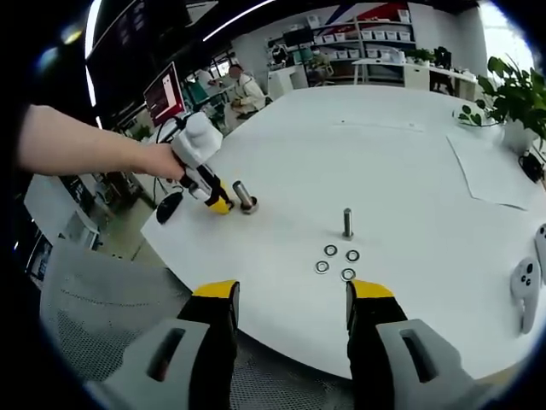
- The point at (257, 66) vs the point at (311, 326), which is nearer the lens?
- Pretty sure it's the point at (311, 326).
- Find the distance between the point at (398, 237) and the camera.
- Looks like 22.5 centimeters.
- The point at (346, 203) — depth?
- Around 29.8 centimeters.
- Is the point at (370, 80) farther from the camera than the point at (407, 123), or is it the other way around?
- I'd go with the point at (370, 80).
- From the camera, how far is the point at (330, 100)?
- About 70.7 centimeters.
